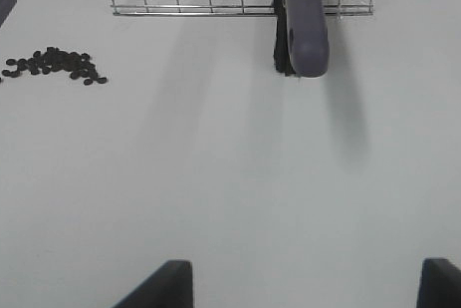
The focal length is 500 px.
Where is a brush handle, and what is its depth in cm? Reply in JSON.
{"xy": [309, 50], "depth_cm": 33.8}
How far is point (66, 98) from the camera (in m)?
0.495
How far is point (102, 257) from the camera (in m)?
0.385
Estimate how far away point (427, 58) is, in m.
0.530
